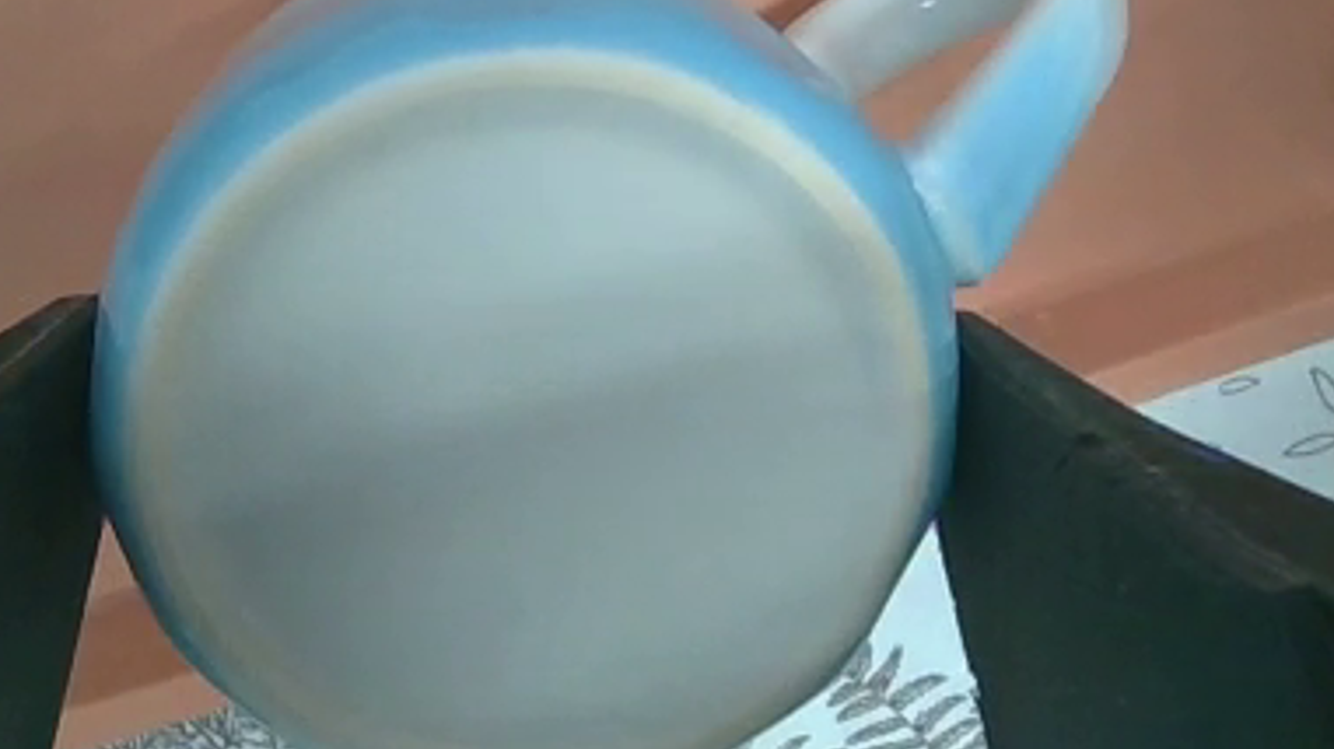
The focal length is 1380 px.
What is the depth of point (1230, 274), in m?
0.212
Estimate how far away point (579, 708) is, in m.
0.121
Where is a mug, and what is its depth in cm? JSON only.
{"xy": [530, 316], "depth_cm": 11.4}
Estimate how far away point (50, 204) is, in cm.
20.5
